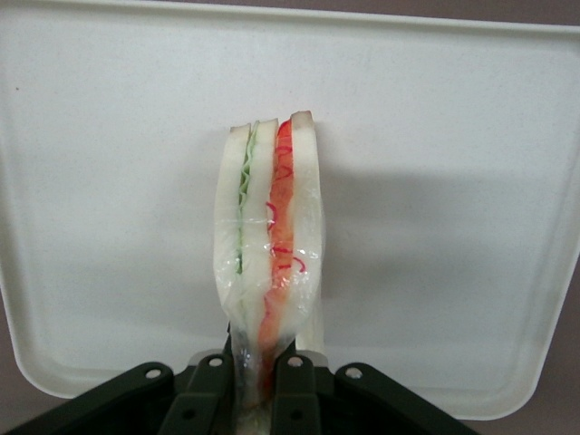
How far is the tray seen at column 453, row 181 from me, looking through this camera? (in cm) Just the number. 22.2
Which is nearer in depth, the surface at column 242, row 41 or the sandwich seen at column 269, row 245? sandwich seen at column 269, row 245
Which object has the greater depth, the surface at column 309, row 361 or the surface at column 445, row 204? surface at column 445, row 204
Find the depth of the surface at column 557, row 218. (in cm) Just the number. 22.8
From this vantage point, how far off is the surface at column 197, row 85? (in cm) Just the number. 20.7
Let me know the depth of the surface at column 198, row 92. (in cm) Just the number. 20.8
